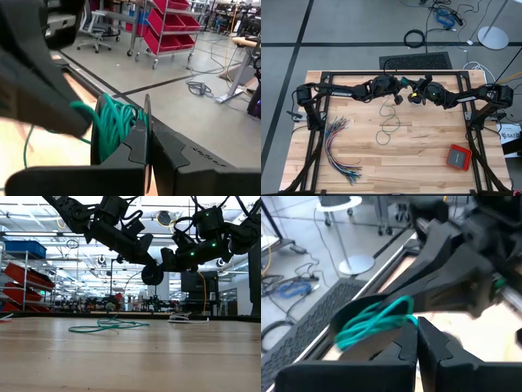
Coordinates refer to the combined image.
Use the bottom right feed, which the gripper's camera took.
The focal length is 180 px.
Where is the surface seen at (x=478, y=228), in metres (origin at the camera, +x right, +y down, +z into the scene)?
(0.063, -0.047, 0.123)

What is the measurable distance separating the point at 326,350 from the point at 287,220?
4079 millimetres

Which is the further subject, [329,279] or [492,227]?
[329,279]

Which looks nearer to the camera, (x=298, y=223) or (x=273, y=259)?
(x=273, y=259)

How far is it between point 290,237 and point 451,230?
3308mm

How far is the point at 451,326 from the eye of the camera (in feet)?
1.035

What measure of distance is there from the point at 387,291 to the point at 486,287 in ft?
0.225

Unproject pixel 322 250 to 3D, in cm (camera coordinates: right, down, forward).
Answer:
(-91.0, -57.4, 239.0)

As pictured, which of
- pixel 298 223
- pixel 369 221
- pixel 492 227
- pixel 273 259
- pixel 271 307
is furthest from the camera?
pixel 298 223

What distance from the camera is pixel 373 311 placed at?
0.127 m

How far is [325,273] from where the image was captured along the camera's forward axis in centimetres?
195.1

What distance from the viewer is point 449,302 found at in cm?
13.6

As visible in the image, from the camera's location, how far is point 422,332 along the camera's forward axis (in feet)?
0.267

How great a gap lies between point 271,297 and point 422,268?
2007 mm

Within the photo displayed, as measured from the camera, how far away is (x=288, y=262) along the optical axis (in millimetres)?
2261

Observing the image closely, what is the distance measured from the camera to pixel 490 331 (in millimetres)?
296

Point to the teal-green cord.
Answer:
(372, 324)

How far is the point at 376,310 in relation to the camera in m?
0.127
